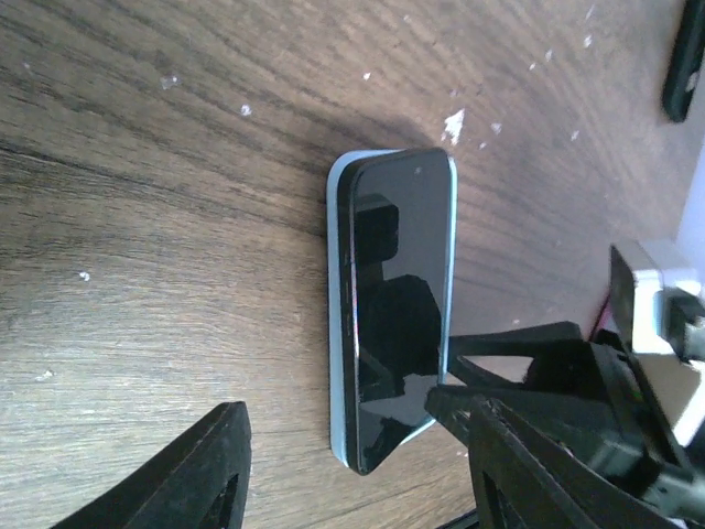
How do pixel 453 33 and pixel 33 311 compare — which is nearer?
pixel 33 311

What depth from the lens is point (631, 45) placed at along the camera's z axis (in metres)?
0.38

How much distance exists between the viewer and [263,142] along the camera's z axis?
15.4cm

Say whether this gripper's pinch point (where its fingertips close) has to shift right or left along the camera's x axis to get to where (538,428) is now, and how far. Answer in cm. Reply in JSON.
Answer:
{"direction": "right", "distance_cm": 7.8}

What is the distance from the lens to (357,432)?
0.633ft

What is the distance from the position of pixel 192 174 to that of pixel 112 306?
0.05 m

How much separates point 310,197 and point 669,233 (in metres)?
0.65

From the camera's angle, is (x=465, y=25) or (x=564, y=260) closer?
(x=465, y=25)

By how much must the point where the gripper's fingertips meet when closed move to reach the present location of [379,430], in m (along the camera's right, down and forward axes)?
(0.010, 0.042, 0.109)

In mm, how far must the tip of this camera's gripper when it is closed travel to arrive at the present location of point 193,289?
81

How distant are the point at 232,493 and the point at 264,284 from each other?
3.52 inches

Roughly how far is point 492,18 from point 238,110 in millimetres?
164

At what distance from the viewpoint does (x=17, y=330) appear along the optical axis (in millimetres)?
115

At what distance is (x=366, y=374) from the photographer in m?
0.19

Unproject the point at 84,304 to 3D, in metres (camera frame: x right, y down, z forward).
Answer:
(-0.079, 0.011, 0.125)

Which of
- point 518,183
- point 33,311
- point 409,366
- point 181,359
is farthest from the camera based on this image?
point 518,183

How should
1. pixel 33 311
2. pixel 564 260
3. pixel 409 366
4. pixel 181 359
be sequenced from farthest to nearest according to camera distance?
pixel 564 260 → pixel 409 366 → pixel 181 359 → pixel 33 311

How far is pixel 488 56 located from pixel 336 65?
11.1cm

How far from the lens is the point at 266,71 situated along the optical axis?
0.15m

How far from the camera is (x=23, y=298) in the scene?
0.11 meters

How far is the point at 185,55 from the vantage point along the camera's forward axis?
13.0 cm

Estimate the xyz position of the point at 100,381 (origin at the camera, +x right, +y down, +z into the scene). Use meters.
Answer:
(-0.079, 0.035, 0.132)

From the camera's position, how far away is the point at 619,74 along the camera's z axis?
0.37 m

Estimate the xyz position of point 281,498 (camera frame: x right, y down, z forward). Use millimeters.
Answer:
(-34, 105, 196)

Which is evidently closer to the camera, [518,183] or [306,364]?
[306,364]

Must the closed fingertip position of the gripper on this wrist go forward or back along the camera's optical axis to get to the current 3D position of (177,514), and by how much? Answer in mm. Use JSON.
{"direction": "back", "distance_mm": 33}

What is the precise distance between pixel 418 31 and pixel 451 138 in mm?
55
